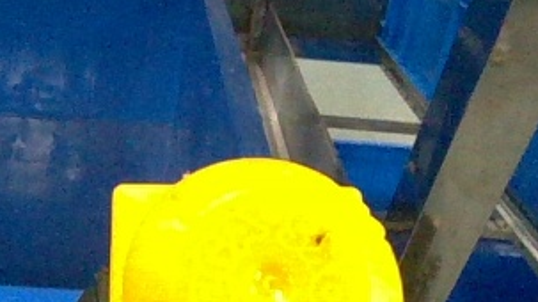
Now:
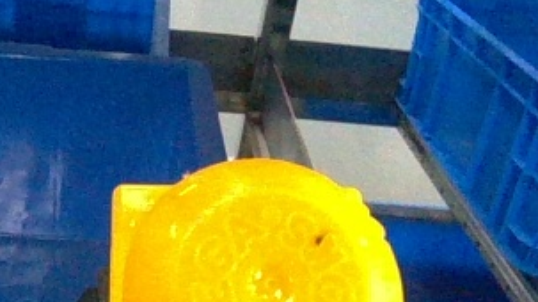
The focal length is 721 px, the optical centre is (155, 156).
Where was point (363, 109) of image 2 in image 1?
[348, 47]
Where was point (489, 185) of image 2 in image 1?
hidden
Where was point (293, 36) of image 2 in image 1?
out of view
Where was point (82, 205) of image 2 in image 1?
[110, 92]
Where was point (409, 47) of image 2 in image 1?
out of view
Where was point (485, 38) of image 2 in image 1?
out of view
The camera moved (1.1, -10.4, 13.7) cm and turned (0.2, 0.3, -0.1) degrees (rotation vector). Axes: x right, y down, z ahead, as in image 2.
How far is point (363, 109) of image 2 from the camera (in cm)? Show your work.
Same point in image 1: (348, 47)
Lens distortion: small
Corrected for the turn = (348, 47) rotated by (-0.2, -0.3, 0.1) degrees = (344, 50)
Disparity in y = 50 − 109 = -59 px
Pixels from centre = 50 − 156 = -106 px
Depth = (focal length × move down − pixels from centre × move ahead) ÷ disparity = (721 × (-10.4) − (-106) × 13.7) ÷ (-59) = (-7498.4 − (-1452.2)) ÷ (-59) = -6046.2 ÷ (-59) = 102.5 cm
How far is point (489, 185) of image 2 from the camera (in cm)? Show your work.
Same point in image 1: hidden, so can't triangulate
Depth by eye ≈ 73.0 cm
